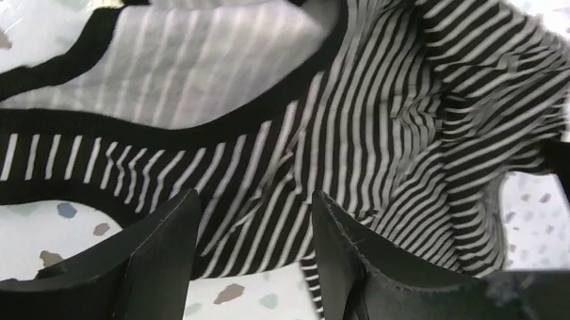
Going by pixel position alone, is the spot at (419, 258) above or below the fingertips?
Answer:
The spot at (419, 258) appears below the fingertips in the 2D image.
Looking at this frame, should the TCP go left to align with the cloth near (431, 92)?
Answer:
no
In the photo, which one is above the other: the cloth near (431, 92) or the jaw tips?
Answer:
The cloth near (431, 92) appears above the jaw tips in the photo.
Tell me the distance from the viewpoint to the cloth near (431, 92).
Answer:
Close to 260 mm.
